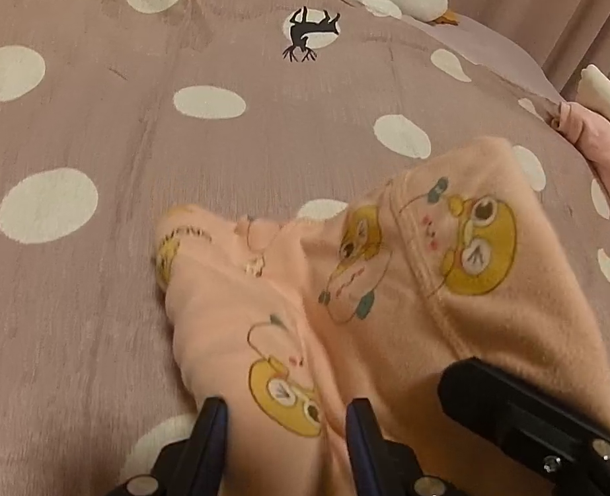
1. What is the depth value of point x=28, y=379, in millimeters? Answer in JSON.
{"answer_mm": 138}
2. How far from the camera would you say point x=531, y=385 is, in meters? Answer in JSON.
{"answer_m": 0.087}
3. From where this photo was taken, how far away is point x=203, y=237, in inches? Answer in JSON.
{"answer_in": 7.0}
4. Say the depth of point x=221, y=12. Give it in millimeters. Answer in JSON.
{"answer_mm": 407}
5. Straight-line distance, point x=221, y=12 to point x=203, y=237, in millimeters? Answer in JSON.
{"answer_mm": 358}
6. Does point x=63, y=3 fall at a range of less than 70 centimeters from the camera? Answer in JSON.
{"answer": true}
